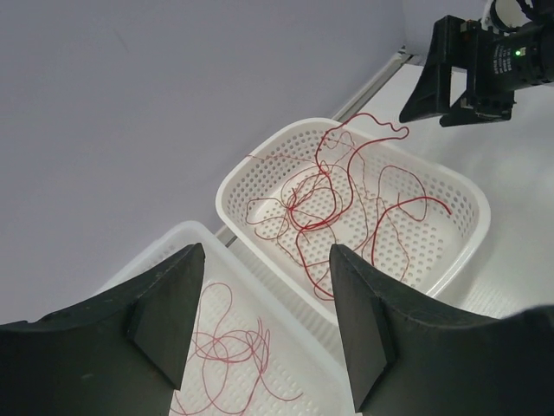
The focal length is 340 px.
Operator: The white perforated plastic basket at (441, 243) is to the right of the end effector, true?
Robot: Yes
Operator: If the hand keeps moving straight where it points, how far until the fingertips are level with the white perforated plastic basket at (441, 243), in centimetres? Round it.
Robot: Still 17 centimetres.
